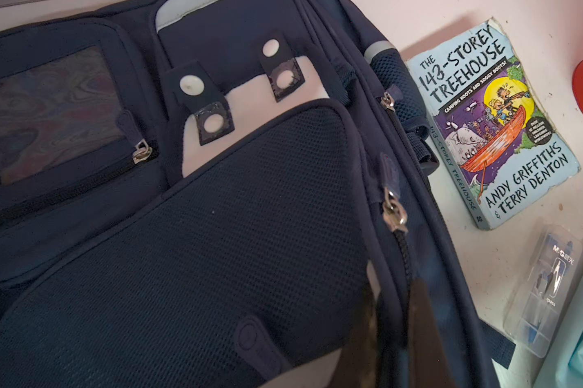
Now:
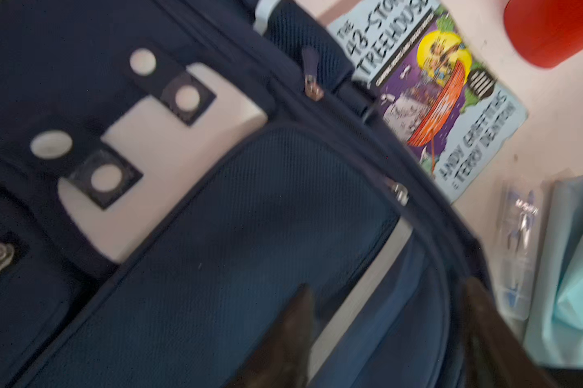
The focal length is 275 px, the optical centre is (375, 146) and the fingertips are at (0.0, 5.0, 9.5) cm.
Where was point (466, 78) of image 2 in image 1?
[525, 123]
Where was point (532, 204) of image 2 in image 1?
[569, 254]
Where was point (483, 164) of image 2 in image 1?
[526, 203]
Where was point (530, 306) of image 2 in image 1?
[549, 347]
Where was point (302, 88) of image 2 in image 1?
[378, 96]
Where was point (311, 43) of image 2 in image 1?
[397, 83]
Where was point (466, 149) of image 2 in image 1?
[514, 186]
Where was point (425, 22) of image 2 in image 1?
[497, 68]
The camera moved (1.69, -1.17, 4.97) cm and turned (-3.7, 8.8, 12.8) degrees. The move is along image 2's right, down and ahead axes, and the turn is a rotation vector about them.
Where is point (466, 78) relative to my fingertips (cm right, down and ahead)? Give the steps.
Match in image 1: (525, 123)
Lens distortion: small
Corrected for the turn = (525, 123) rotated by (3.7, -8.8, -12.8) degrees = (466, 81)
Parallax in y = 81 - 78 = 3 px, too small to triangulate
Estimated depth: about 28.6 cm
Right of the camera: about 9.5 cm
Down from the camera: about -6.7 cm
Offset = (right, down, depth) - fingertips = (9.5, -6.7, 28.6) - (0.0, 5.0, 9.5) = (9.5, -11.7, 19.1) cm
Between the fingers? no
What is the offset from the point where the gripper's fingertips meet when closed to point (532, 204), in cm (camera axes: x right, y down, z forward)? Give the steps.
Match in image 1: (569, 254)
Lens distortion: small, but non-square pixels can throw off triangulation
Estimated depth: about 29.3 cm
Right of the camera: about 16.8 cm
Down from the camera: about 5.8 cm
Offset = (right, down, depth) - fingertips = (16.8, 5.8, 29.3) - (0.0, 5.0, 9.5) = (16.8, 0.8, 19.8) cm
Between the fingers? no
